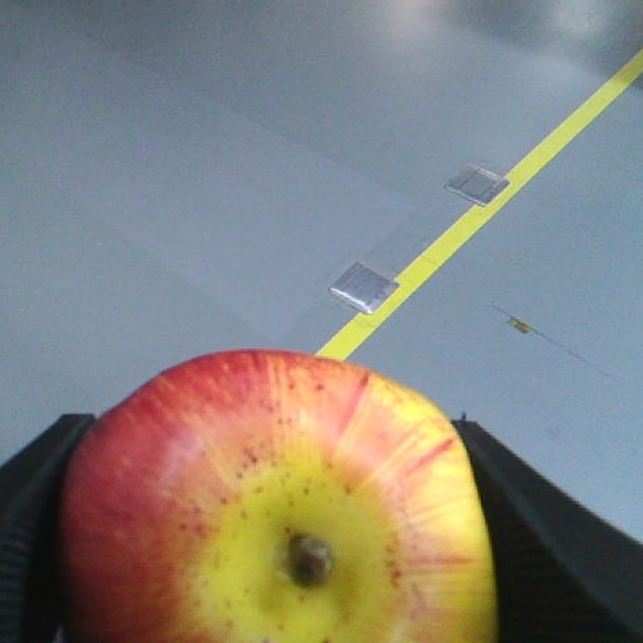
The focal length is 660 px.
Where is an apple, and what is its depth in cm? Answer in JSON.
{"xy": [269, 496], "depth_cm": 9.5}
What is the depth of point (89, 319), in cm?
147.1
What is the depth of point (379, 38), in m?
2.140
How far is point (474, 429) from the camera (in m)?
0.113
